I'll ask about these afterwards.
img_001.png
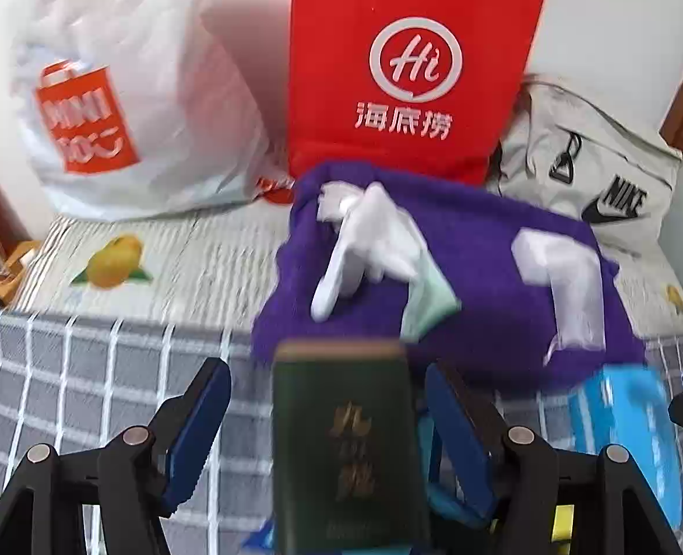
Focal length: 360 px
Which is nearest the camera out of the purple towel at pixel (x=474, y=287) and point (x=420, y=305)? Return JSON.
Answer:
{"result": "point (x=420, y=305)"}
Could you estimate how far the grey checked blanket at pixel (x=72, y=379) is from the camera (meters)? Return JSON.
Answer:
{"result_m": 0.203}
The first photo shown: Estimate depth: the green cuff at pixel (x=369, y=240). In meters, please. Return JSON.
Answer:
{"result_m": 0.258}
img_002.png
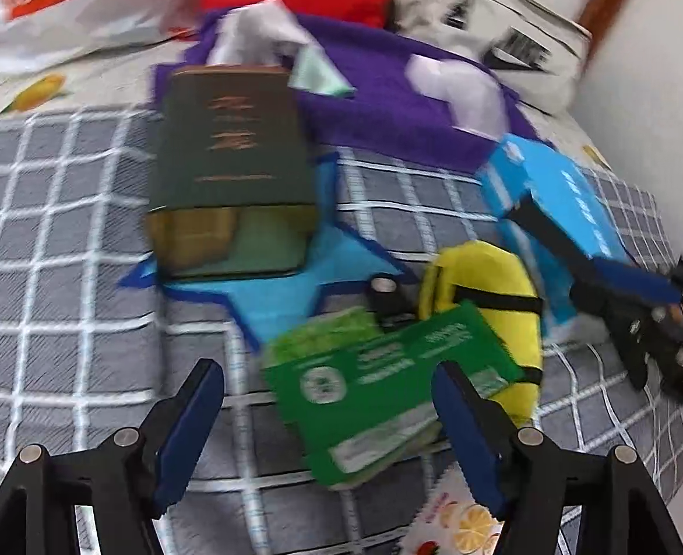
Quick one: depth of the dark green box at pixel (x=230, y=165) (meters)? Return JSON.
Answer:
{"result_m": 0.145}
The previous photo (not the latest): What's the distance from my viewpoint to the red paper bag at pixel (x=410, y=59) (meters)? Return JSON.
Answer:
{"result_m": 0.273}
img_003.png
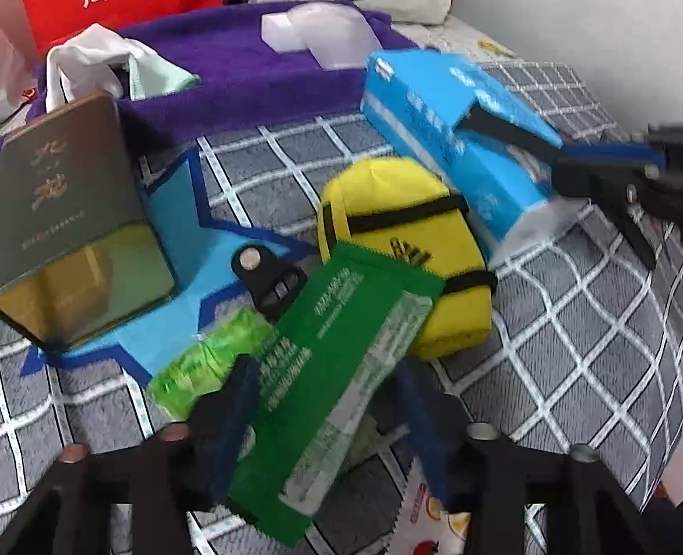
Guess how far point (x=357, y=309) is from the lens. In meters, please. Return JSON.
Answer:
{"result_m": 0.148}
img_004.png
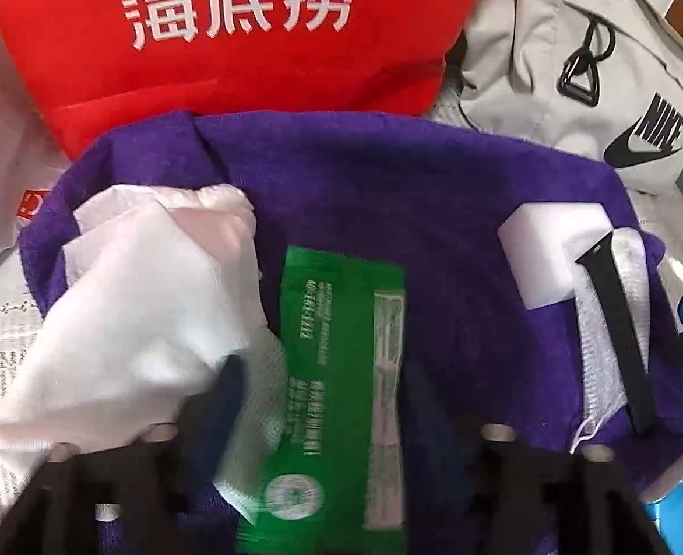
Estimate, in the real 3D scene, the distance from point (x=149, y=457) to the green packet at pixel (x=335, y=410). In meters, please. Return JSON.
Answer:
{"result_m": 0.075}
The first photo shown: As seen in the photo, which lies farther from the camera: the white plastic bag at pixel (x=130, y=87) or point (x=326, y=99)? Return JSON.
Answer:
{"result": "point (x=326, y=99)"}
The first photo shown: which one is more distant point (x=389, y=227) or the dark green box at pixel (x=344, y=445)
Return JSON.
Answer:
{"result": "point (x=389, y=227)"}
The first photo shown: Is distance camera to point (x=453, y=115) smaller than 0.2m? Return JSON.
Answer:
{"result": false}
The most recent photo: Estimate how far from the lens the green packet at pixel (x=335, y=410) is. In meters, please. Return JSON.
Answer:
{"result_m": 0.127}
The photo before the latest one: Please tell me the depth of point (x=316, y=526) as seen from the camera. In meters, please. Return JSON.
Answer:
{"result_m": 0.118}
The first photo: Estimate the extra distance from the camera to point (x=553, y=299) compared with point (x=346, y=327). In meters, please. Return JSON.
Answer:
{"result_m": 0.040}
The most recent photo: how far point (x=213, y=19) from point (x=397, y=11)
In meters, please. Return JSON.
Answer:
{"result_m": 0.081}
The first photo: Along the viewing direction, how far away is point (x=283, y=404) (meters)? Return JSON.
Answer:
{"result_m": 0.178}
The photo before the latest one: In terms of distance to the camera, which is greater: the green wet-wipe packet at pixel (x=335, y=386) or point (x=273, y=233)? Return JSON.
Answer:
{"result": "point (x=273, y=233)"}
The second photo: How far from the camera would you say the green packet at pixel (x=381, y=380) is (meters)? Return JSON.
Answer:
{"result_m": 0.153}
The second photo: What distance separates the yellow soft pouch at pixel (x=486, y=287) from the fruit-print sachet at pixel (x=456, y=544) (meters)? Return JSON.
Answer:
{"result_m": 0.145}
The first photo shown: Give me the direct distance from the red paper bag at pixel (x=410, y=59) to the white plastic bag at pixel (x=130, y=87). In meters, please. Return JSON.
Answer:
{"result_m": 0.233}
